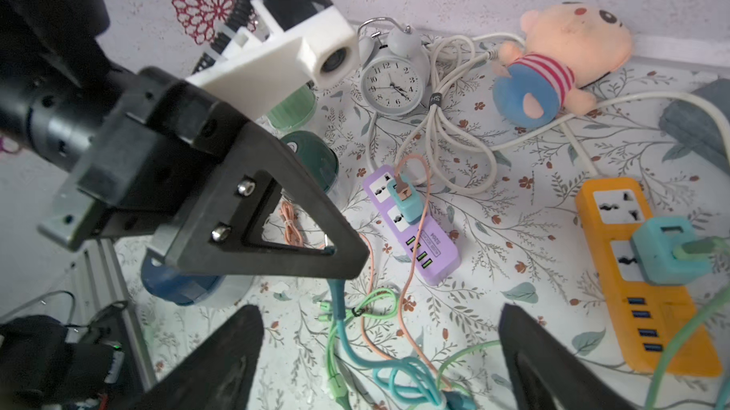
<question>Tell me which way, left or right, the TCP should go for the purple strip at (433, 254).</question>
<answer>From what I can see, right.</answer>
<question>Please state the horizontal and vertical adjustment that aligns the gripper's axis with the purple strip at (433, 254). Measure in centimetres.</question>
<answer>Go 5.7 centimetres right and 12.6 centimetres down.</answer>
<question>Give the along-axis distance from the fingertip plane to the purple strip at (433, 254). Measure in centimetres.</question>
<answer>Something like 16.8 centimetres.</answer>
